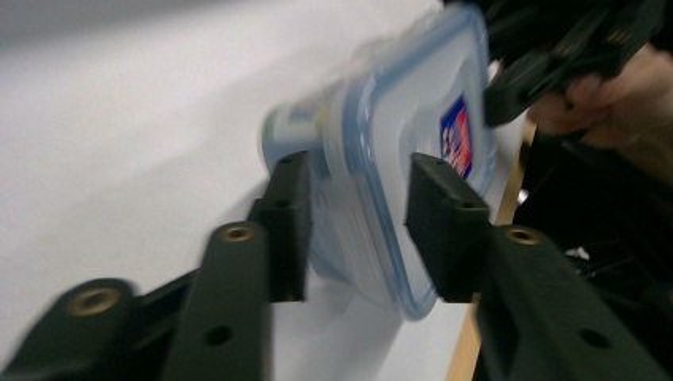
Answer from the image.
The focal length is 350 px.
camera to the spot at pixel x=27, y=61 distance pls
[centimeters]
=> About 13.0 centimeters from the camera.
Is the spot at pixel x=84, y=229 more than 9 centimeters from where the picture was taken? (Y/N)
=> Y
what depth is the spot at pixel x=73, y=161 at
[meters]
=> Roughly 0.122 meters.
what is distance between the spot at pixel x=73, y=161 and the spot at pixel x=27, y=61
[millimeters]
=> Somewhere around 46 millimeters.
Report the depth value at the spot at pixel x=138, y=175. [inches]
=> Somewhere near 5.2 inches.
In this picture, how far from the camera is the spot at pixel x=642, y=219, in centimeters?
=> The depth is 36.6 centimeters.
